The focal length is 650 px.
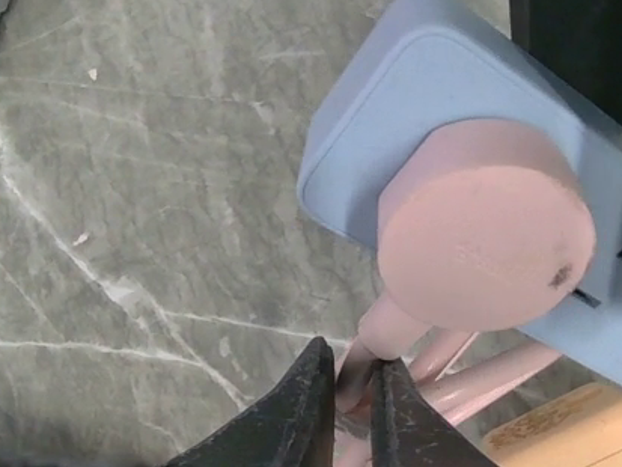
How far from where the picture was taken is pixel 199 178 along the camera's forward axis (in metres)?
0.304

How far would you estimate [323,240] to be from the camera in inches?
11.38

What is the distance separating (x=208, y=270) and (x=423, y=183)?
209mm

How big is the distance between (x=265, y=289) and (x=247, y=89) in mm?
91

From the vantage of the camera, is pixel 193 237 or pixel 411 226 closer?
pixel 411 226

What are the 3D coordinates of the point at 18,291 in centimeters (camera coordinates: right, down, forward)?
(-13.5, 2.8, 31.8)

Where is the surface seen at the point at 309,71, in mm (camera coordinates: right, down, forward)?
(0, -72, 298)

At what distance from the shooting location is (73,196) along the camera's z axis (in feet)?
1.039

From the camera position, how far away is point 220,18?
31.0 centimetres

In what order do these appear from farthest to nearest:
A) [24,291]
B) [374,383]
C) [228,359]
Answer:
[24,291], [228,359], [374,383]

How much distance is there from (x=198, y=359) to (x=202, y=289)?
0.031m

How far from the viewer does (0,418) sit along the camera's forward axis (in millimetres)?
313

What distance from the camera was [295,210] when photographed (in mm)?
293

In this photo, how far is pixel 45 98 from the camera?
325 millimetres

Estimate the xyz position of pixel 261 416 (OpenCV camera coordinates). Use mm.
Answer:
(-7, 28, 99)

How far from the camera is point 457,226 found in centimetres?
10.4

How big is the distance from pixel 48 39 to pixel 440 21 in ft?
0.894

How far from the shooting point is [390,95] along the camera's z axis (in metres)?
0.108

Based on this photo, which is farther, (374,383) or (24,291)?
(24,291)

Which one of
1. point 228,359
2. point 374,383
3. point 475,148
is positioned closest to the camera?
point 475,148

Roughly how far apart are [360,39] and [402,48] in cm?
19.9

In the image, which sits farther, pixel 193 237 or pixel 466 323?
pixel 193 237

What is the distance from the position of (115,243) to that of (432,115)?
23.0cm
